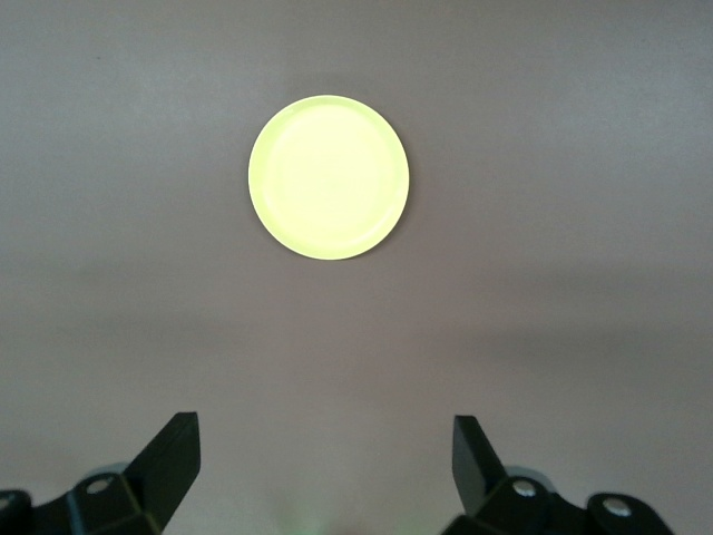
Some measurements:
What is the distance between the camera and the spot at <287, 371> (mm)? Estimated at 565 mm.
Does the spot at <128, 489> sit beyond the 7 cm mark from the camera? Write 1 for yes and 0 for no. 1
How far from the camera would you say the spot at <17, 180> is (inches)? About 21.1 in.
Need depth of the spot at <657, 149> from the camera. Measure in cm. 47.8 cm.
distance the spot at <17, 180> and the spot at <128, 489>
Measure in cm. Close to 58.9 cm.
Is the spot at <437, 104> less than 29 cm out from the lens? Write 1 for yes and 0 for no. 0
